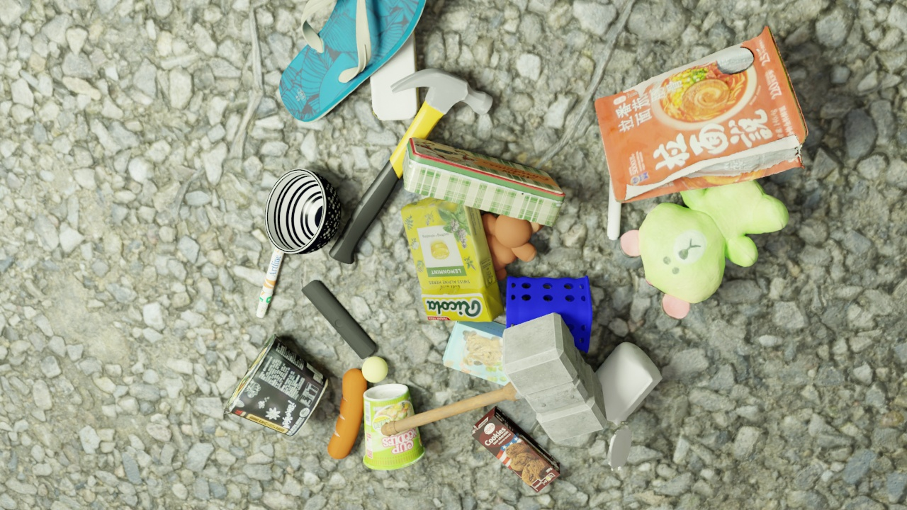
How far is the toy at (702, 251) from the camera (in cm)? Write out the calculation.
Opposite edges: (646, 279), (762, 189)
Actual span ≈ 19.4 cm
Apparent span = sqrt((762 - 646)^2 + (279 - 189)^2) = 147 px
Focal length ≈ 650 px
Depth = focal length * actual span / apparent span = 650 * 19.4 / 147 = 85.8 cm
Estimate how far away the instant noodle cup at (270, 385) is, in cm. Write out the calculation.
Opposite edges: (280, 339), (230, 413)
Actual span ≈ 13.7 cm
Apparent span = sqrt((280 - 230)^2 + (413 - 339)^2) = 89 px
Depth = focal length * actual span / apparent span = 650 * 13.7 / 89 = 100.1 cm
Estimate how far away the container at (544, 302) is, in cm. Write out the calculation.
Opposite edges: (505, 314), (592, 314)
Actual span ≈ 12.2 cm
Apparent span = 592 - 505 = 87 px
Depth = focal length * actual span / apparent span = 650 * 12.2 / 87 = 91.1 cm
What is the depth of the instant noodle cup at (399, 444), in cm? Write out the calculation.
Opposite edges: (393, 383), (393, 470)
Actual span ≈ 13.5 cm
Apparent span = 470 - 383 = 87 px
Depth = focal length * actual span / apparent span = 650 * 13.5 / 87 = 100.9 cm
